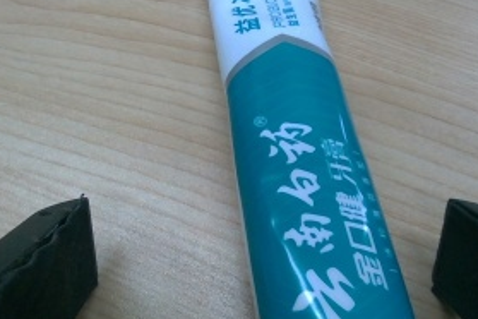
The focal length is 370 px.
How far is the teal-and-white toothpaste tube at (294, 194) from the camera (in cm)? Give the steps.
Real span ≈ 3.2 cm
Endpoints: (239, 203), (371, 182)
Span in pixels = √((371 - 239)² + (203 - 182)²) = 134 px
Depth = focal length × real span / span in pixels = 370 × 3.2 / 134 = 8.8 cm
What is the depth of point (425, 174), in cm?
11.3
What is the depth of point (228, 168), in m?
0.115
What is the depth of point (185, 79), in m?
0.131
